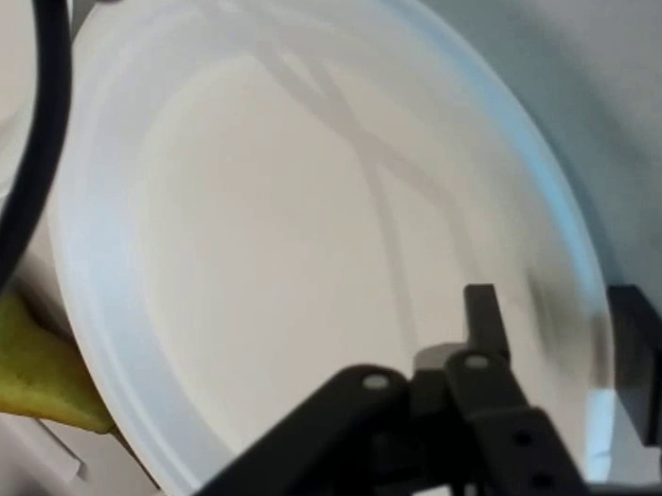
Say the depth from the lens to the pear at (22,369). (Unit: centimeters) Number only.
31.3
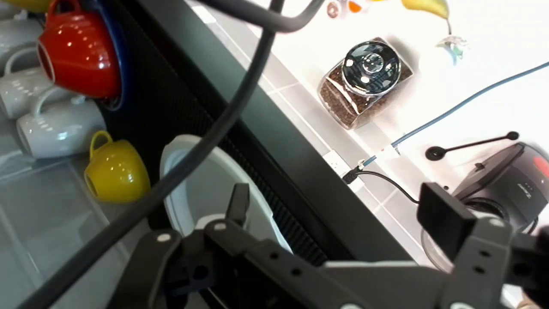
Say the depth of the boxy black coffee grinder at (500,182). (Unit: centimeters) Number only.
56.8
